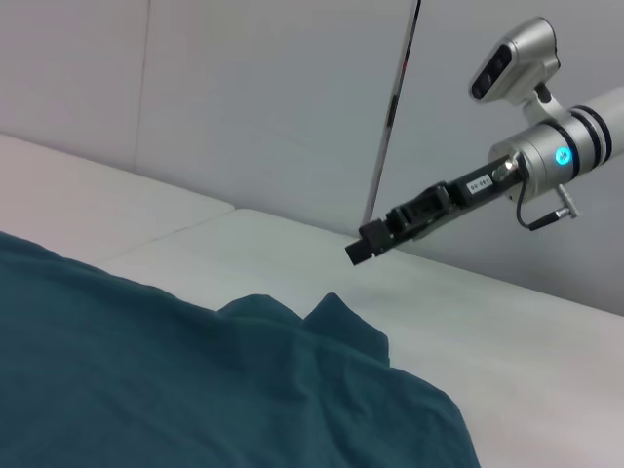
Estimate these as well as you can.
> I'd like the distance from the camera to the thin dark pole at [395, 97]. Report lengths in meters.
That's 0.759 meters.
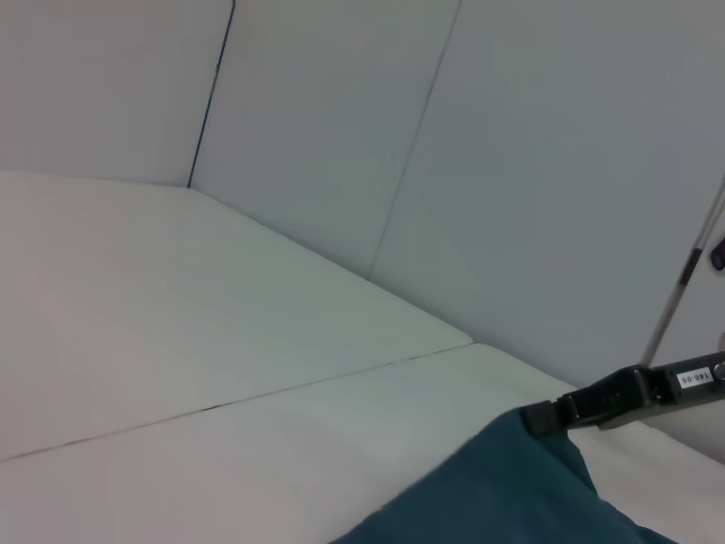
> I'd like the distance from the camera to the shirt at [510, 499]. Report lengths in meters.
That's 0.486 meters.
